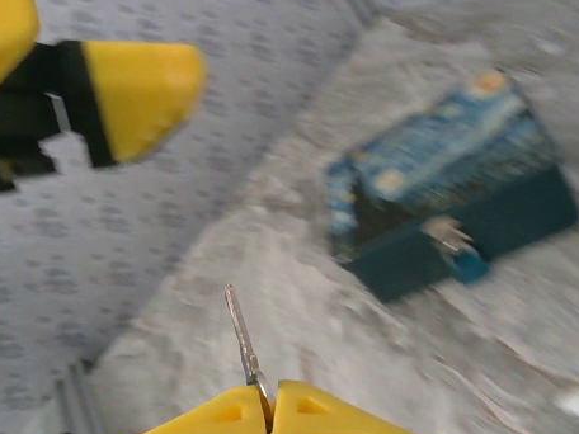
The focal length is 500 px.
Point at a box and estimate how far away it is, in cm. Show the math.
Position in the image: (459, 185)
Edges: (336, 259), (551, 137)
Apparent size = √((551 - 336)² + (259 - 137)²) = 247 px
Real size ≈ 16.9 cm
Distance = focal length × real size / apparent size = 500 × 16.9 / 247 = 34.2 cm
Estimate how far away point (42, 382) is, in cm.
73.1
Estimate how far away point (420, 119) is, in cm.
42.2
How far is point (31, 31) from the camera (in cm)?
12.0
